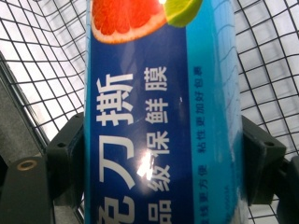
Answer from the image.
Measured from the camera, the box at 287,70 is 13.7 centimeters away.
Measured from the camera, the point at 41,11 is 16.2 centimeters away.
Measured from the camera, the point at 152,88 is 6.0 centimeters away.
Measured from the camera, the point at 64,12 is 16.0 centimeters away.
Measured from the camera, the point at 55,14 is 16.2 centimeters away.
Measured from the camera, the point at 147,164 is 6.0 centimeters away.
